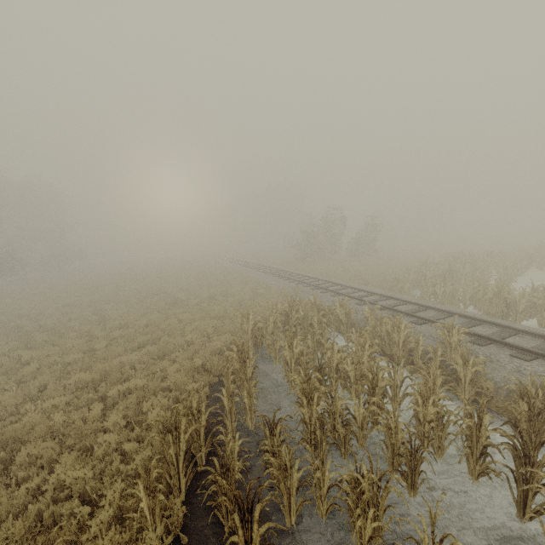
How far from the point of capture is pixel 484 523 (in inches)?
183

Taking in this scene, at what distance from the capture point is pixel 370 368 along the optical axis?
704 cm

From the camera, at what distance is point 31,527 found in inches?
195

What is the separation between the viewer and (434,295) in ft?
55.4

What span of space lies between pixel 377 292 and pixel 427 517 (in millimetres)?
13458

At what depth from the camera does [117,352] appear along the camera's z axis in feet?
40.4

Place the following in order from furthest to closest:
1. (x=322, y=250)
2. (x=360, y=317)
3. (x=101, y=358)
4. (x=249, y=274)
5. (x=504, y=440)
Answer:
(x=322, y=250)
(x=249, y=274)
(x=360, y=317)
(x=101, y=358)
(x=504, y=440)

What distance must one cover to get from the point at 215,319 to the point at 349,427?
10.8m

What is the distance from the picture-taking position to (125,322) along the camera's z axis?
629 inches

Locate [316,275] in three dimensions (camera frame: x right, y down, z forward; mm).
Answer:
(4260, 290, 26469)

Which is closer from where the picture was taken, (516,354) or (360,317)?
(516,354)

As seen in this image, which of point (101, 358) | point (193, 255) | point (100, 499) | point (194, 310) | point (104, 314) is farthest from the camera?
point (193, 255)

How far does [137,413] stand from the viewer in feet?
25.9

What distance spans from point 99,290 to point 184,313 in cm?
1621

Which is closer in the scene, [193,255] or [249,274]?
[249,274]

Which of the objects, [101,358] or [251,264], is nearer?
[101,358]

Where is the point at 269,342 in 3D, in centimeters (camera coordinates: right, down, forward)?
(-11, 267, 1036)

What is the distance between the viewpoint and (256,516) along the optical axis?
3486 millimetres

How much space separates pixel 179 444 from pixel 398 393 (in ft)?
18.4

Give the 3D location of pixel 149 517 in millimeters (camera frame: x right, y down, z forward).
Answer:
(-2002, 3983, 4434)
